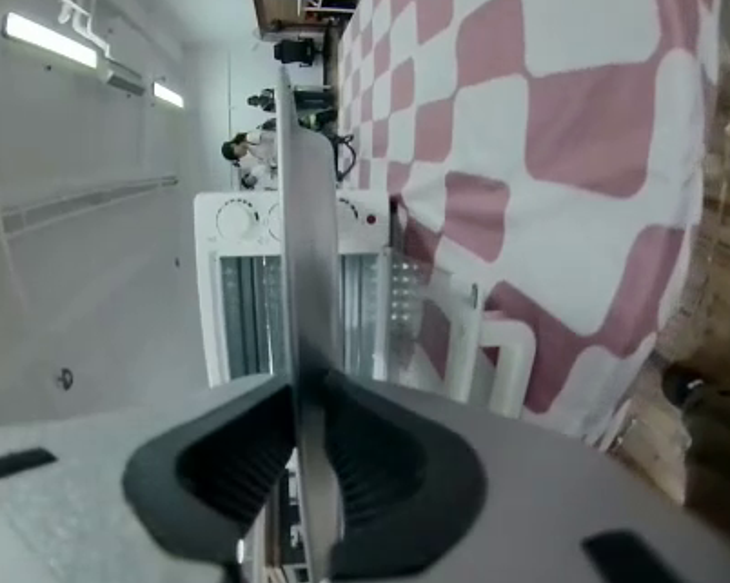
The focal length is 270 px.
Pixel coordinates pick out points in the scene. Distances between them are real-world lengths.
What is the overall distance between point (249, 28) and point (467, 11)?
5.949 metres

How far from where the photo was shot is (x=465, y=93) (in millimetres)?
204

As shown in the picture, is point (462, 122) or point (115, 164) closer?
point (462, 122)

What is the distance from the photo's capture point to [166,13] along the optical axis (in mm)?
2203

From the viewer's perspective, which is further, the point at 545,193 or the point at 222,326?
the point at 222,326

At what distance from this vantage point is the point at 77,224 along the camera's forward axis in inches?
84.13

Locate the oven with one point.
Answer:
(238, 296)

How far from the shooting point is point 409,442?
79 millimetres

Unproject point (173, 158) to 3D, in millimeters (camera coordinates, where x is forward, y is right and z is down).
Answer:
(4542, -4080, -2781)

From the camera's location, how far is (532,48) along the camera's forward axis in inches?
4.99

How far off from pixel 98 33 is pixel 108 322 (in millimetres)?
3618

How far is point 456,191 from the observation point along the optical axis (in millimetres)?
249

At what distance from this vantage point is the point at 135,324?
3572mm

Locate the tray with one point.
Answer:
[305,235]

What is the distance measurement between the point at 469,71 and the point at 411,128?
131mm

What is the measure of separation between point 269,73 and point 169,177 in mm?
3065

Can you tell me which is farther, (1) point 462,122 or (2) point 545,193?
(1) point 462,122

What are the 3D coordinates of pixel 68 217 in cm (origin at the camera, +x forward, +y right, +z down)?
(185.7, -318.8, -68.3)

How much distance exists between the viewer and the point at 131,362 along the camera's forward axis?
3.410 metres
